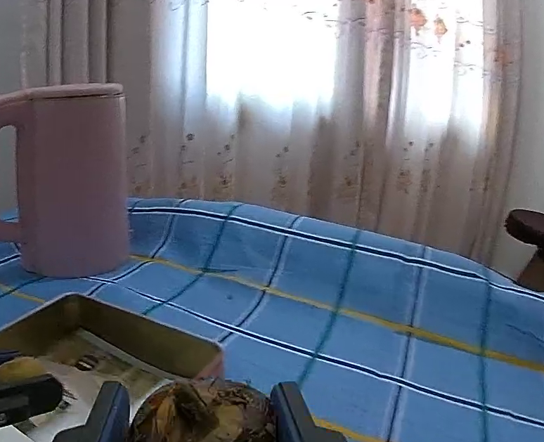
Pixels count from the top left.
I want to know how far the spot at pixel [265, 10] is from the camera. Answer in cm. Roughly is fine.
120cm.
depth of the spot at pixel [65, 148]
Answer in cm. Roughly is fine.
41cm.
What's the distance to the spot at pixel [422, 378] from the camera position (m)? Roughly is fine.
0.33m.
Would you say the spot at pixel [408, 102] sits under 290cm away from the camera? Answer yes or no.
Yes.
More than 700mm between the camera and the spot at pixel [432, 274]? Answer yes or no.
No.
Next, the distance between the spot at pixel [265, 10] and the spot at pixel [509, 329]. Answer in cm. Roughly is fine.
114cm.
